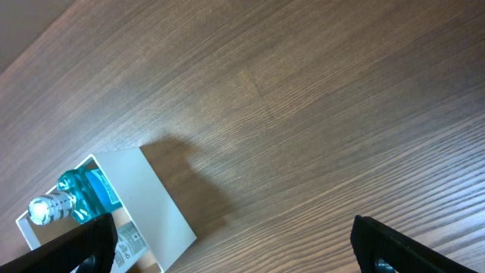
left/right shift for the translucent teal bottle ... 0.195 m left
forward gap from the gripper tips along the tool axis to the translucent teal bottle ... 0.168 m
